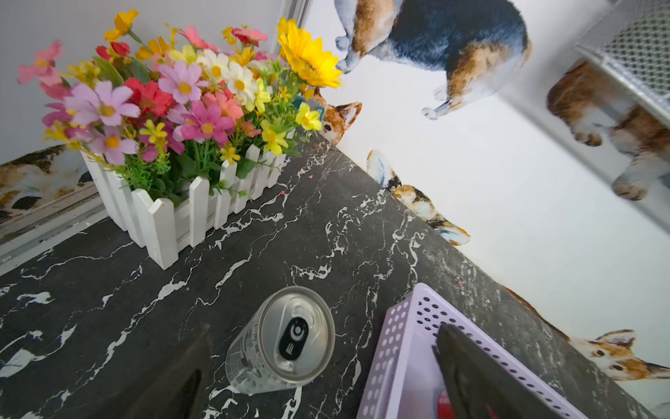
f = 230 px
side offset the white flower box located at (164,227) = 0.148 m left
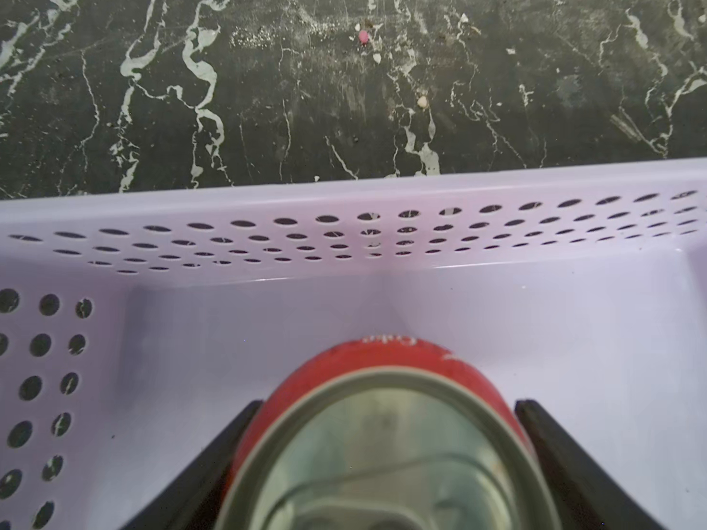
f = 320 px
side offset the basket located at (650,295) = 0.139 m right
